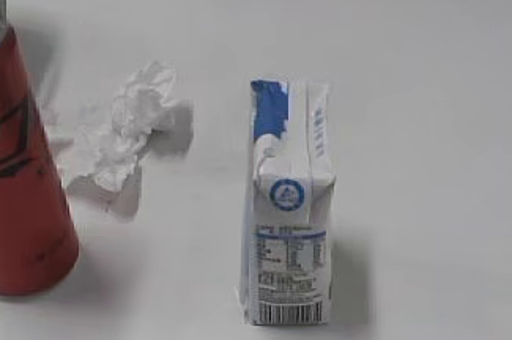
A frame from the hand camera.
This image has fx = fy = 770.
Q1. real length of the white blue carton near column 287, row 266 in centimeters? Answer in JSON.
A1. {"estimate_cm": 11.7}

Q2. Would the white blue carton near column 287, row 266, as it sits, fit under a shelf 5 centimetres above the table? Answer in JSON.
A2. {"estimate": false}

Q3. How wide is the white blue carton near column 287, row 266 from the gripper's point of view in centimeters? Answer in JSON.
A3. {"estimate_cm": 3.5}

